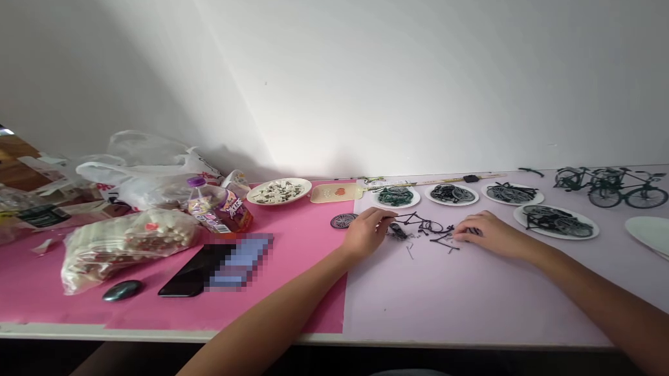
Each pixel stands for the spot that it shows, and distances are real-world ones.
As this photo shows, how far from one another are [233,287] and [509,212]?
0.658 meters

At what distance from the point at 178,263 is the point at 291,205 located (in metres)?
0.318

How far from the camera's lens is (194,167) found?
28.93 inches

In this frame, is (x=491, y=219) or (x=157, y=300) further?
(x=157, y=300)

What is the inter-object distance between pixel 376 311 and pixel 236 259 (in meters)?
0.319

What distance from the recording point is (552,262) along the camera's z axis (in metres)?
0.256

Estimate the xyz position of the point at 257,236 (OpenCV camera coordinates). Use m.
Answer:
(-0.185, 0.162, 0.518)

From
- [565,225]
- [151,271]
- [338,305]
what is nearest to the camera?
[338,305]

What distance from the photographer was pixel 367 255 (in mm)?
365

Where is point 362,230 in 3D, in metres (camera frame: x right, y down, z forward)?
(0.052, 0.105, 0.362)

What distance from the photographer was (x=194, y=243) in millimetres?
527

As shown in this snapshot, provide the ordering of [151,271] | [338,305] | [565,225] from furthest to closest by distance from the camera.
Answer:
[151,271]
[565,225]
[338,305]

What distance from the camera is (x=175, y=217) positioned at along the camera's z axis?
0.539 metres

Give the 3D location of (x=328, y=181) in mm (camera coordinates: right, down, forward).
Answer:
(-17, -28, 782)

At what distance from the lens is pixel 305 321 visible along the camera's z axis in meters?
0.288

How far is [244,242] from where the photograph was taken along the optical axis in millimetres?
484

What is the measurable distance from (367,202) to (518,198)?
1.383 feet

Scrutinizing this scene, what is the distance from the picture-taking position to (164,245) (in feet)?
1.640

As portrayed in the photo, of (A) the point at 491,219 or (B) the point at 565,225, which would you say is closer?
(A) the point at 491,219

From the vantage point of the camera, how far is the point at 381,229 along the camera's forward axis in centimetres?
39.3

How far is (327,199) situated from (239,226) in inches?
10.48

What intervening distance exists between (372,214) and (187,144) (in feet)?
2.612
